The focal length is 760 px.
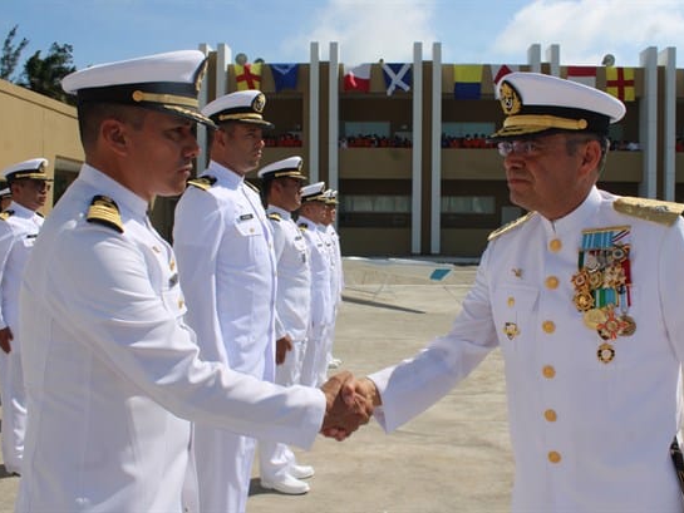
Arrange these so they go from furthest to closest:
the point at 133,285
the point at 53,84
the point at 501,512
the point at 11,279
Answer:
the point at 53,84, the point at 11,279, the point at 501,512, the point at 133,285

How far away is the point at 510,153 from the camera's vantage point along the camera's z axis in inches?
90.4

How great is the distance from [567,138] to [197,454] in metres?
2.26

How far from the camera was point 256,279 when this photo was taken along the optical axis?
12.6 ft

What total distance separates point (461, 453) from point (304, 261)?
194 centimetres

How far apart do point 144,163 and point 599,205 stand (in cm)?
134

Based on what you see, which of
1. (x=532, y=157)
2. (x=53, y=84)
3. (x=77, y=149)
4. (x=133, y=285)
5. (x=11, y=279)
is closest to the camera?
(x=133, y=285)

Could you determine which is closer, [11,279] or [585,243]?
[585,243]

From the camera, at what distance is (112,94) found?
206cm

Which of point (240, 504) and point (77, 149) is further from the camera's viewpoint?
point (77, 149)

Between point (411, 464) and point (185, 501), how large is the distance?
3.04m

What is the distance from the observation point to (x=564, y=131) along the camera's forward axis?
2230mm

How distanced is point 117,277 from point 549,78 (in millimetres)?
1365

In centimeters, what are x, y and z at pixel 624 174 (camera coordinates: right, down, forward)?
(1159, -335, 3100)

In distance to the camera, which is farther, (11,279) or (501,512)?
(11,279)

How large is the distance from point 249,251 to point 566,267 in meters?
1.91

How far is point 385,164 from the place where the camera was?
31.1m

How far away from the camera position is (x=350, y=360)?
29.5 feet

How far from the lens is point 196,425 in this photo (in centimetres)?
363

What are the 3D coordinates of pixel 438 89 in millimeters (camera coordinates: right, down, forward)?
(3886, -6709, 30515)

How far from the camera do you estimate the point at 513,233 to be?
8.35 ft

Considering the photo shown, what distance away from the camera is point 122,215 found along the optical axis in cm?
204

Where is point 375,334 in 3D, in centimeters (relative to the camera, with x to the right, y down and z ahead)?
(49, 113, 1109)
